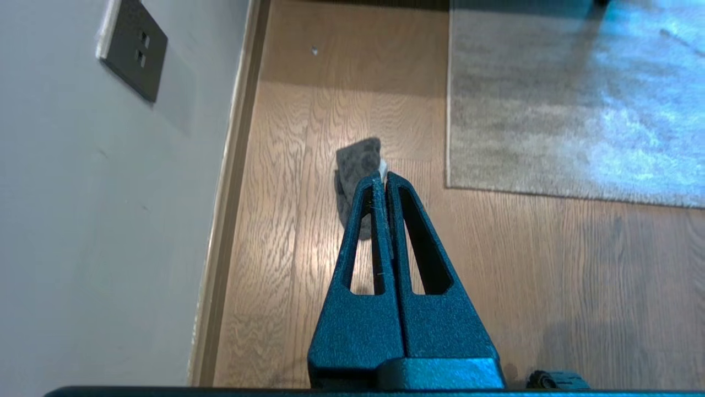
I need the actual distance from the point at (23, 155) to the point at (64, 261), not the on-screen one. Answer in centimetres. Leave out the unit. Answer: 9.4
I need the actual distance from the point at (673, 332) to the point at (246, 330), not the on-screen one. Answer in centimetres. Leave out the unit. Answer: 78.3
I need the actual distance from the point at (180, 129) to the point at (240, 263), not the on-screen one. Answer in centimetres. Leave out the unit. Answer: 28.6
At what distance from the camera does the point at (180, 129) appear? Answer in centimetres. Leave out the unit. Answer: 47.7
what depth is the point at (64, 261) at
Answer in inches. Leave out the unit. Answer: 11.8
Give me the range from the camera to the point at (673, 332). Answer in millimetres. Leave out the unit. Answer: 658
